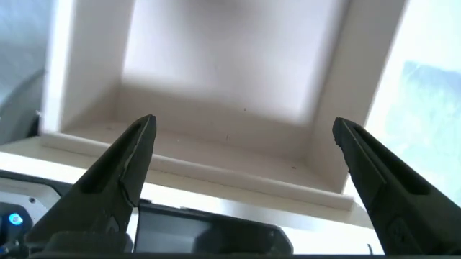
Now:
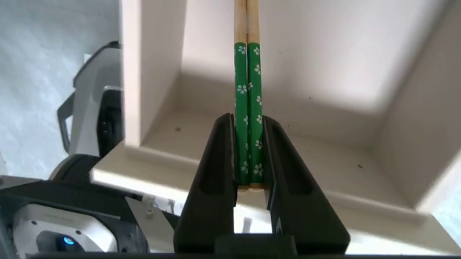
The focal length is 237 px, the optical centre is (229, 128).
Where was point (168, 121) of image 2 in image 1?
[101, 123]
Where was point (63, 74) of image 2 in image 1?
out of view
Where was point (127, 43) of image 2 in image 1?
[59, 18]
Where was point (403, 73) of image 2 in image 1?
[319, 88]
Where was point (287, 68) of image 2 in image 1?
[222, 82]
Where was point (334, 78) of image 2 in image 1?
[265, 92]
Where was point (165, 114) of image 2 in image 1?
[98, 115]
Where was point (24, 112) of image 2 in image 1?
out of view
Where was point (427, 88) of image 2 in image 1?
[336, 93]
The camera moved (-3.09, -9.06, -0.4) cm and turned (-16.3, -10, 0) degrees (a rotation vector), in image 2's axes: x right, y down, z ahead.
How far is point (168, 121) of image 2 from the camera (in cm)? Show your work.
In image 1: (101, 123)
Lens distortion: small
Without the rotation = (101, 123) rotated by (16.3, 10, 0) degrees = (146, 56)
Parallax in y = 56 - 121 = -65 px
Pixels from centre = 56 - 128 = -72 px
Depth = (focal length * move down - pixels from centre * move ahead) / parallax = (237 * (-9.06) - (-72) * (-0.4)) / (-65) = (-2147.22 - 28.8) / (-65) = -2176.02 / (-65) = 33.5 cm
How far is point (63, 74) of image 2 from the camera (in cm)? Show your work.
In image 1: out of view, so can't triangulate
Depth: about 79.6 cm
